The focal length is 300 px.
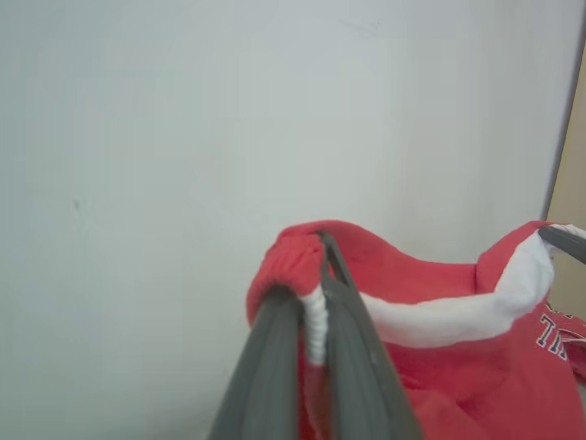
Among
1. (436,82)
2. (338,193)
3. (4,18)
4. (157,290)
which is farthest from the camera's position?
(436,82)

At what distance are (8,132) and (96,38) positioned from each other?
137mm

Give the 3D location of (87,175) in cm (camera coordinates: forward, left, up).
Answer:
(34.3, 23.7, 5.2)

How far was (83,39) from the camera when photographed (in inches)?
12.68

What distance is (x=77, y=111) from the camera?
330mm

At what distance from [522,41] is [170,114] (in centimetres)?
95.1

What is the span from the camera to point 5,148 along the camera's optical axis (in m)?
0.30

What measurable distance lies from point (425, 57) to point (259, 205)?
1.578 feet

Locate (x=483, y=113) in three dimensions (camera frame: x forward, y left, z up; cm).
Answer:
(76.6, -50.3, 28.2)

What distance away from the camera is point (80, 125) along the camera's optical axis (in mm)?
333

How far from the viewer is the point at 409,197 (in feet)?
2.22

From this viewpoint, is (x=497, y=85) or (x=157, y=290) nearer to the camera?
(x=157, y=290)

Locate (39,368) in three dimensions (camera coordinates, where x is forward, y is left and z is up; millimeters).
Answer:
(339, 305, -179)

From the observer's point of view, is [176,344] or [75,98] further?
[176,344]

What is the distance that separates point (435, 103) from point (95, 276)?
721mm

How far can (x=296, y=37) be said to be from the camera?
455 mm

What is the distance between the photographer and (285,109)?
18.44 inches

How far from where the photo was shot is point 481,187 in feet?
2.72

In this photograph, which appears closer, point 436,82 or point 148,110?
point 148,110

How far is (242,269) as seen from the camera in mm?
470

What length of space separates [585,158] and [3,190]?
140.4 cm

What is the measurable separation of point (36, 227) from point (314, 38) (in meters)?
0.46

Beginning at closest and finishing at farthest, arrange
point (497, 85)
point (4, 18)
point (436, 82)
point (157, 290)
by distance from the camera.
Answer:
point (4, 18)
point (157, 290)
point (436, 82)
point (497, 85)
